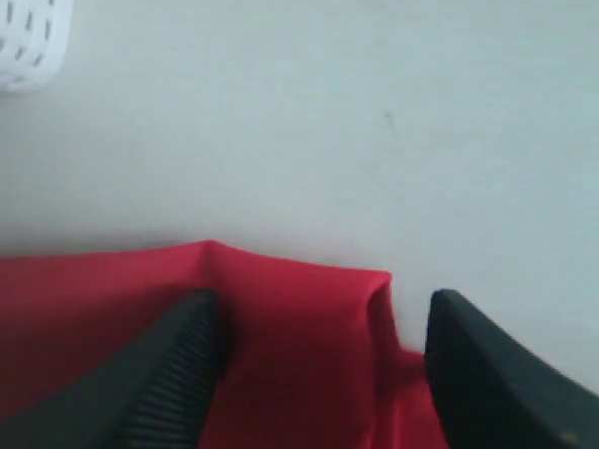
the red cloth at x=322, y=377 alignment move from the gripper's centerline:
0 cm left, 1 cm down
the red cloth depth (from camera):
12 cm
